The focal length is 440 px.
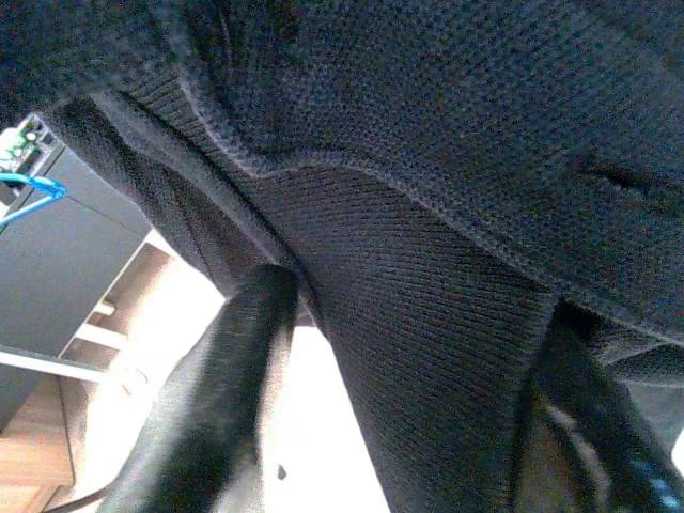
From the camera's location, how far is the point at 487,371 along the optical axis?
0.071 metres

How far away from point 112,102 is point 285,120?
0.111ft

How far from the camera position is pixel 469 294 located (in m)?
0.070

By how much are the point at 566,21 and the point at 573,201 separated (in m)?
0.023

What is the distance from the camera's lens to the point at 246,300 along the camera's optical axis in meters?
0.080

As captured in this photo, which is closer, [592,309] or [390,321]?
[592,309]

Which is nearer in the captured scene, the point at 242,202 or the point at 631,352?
the point at 631,352

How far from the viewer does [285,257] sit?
4.08 inches

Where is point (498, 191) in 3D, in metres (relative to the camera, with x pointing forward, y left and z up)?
(0.059, -0.021, 0.009)

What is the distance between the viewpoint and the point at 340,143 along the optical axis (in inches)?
2.51

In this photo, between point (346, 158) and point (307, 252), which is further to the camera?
point (307, 252)

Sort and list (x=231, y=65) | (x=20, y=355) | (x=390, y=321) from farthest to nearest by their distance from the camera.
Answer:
1. (x=20, y=355)
2. (x=390, y=321)
3. (x=231, y=65)

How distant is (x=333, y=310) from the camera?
0.318 feet

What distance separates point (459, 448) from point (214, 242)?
85 millimetres

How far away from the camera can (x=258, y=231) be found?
0.332ft

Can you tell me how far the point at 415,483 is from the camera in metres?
0.082

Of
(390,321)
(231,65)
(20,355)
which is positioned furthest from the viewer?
(20,355)

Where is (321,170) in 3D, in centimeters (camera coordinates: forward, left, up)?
(7.6, 0.5, 1.5)

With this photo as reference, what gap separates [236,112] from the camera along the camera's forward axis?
6.0 centimetres

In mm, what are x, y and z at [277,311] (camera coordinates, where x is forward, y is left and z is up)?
(80, 13, -10)

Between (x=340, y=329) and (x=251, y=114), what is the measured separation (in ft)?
0.169
